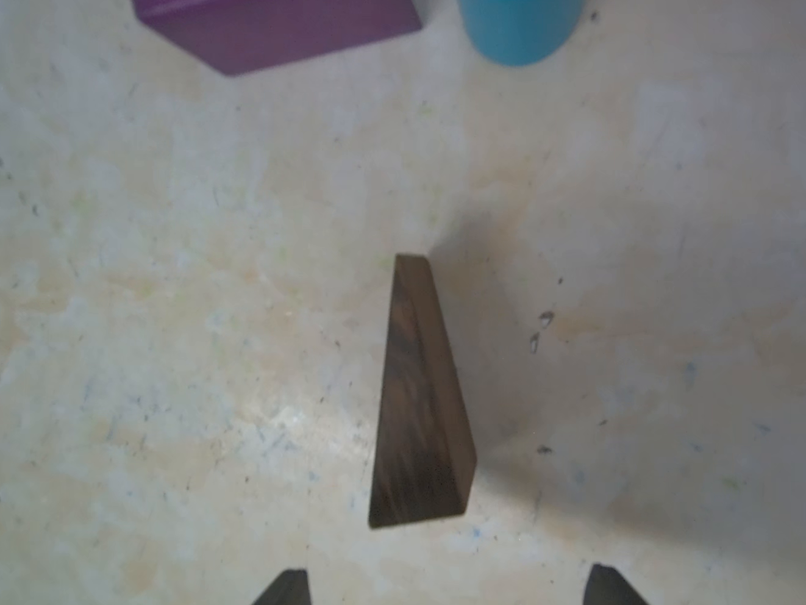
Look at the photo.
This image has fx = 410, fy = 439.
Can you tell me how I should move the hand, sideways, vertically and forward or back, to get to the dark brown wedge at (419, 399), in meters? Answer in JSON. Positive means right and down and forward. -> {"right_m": -0.008, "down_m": -0.035, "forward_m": 0.017}
